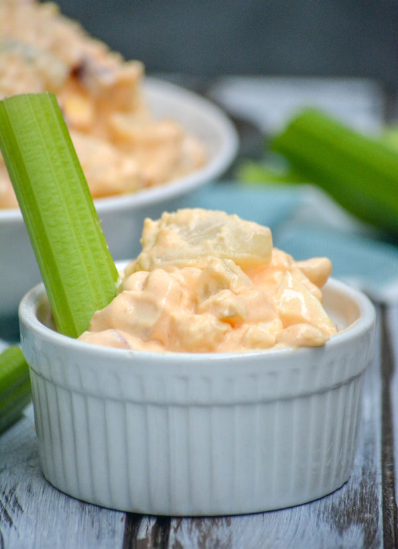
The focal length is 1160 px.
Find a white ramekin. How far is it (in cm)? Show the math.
Location: (199, 418)
Opposite edges: (35, 421), (359, 413)
Span in pixels = √((359 − 35)² + (421 − 413)²) = 324 px
Physical span ≈ 8.0 cm
Depth = focal length × physical span / span in pixels = 1160 × 8.0 / 324 = 28.6 cm
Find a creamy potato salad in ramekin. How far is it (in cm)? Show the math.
Location: (213, 290)
Opposite edges: (93, 316), (320, 290)
Span in pixels = √((320 − 93)² + (316 − 290)²) = 228 px
Physical span ≈ 5.8 cm
Depth = focal length × physical span / span in pixels = 1160 × 5.8 / 228 = 29.5 cm
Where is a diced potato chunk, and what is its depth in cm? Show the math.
Location: (202, 239)
Opposite edges: (141, 241), (271, 238)
Span in pixels = √((271 − 141)² + (241 − 238)²) = 130 px
Physical span ≈ 3.4 cm
Depth = focal length × physical span / span in pixels = 1160 × 3.4 / 130 = 30.3 cm
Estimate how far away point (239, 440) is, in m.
0.286
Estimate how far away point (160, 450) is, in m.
0.286
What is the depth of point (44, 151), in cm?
30.9
